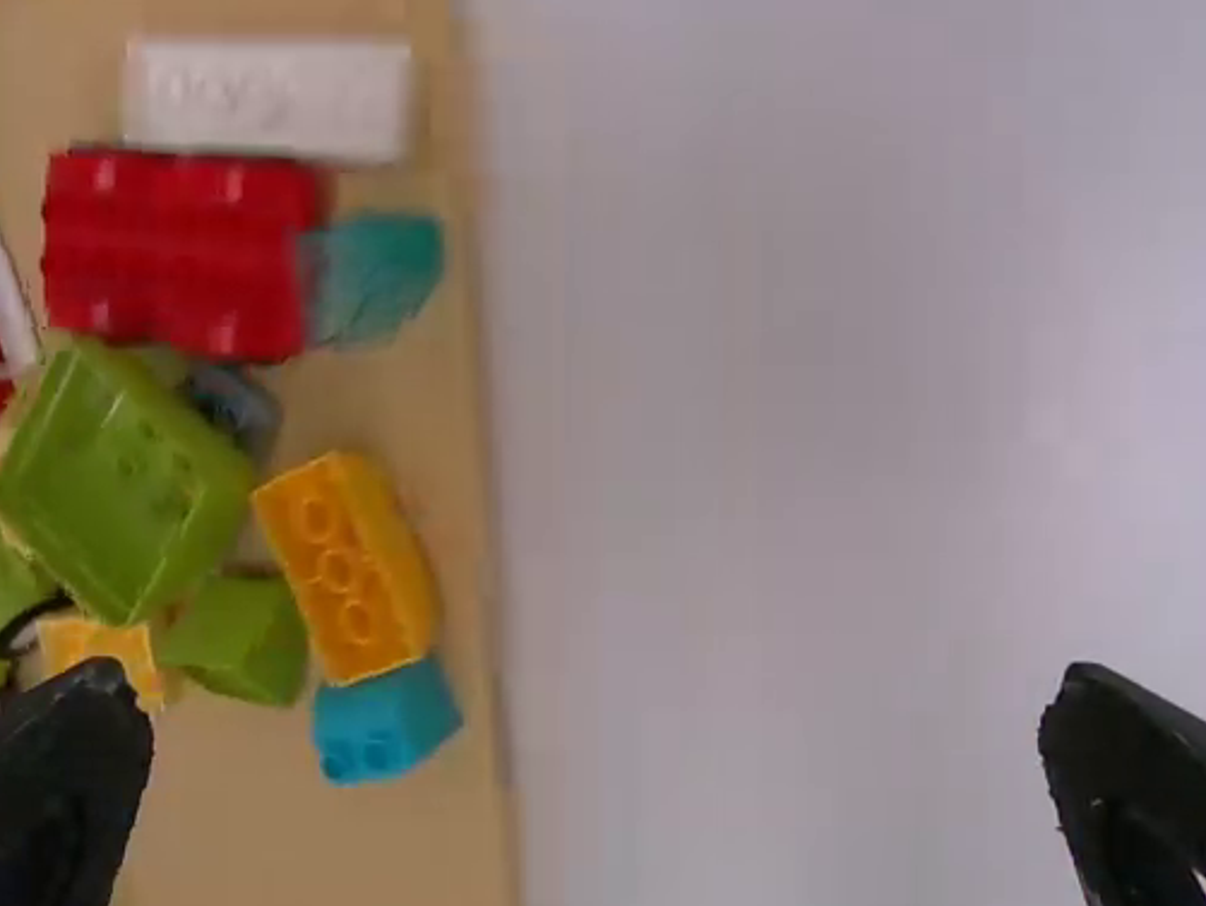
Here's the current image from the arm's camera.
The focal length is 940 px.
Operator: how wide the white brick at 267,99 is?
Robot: Just about 1.3 inches.
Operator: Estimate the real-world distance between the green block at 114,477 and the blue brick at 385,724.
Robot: It comes to 4.4 inches.
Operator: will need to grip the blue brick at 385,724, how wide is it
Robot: Looks like 1.1 inches.
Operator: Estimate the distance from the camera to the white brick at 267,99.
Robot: The white brick at 267,99 sits about 10.7 inches away.
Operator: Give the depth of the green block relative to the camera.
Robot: Roughly 11.2 inches.
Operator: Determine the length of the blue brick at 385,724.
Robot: About 1.7 inches.
